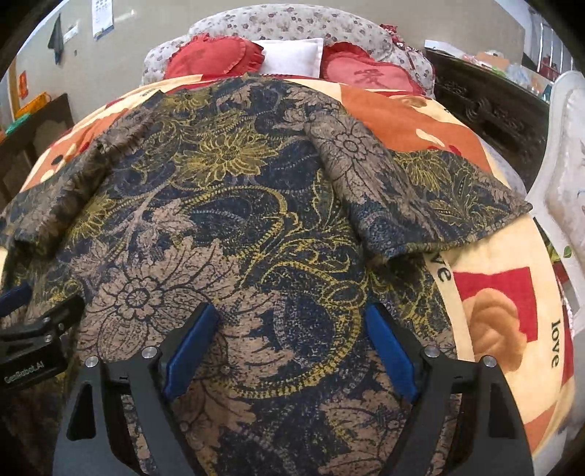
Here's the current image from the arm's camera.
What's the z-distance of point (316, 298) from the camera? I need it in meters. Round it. 0.12 meters.
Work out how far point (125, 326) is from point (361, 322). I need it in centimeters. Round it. 13 centimeters.
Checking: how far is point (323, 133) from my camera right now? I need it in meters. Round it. 0.17 meters.
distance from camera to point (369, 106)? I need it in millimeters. 256 millimeters.
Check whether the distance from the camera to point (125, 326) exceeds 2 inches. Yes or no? Yes.
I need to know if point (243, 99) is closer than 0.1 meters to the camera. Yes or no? No.
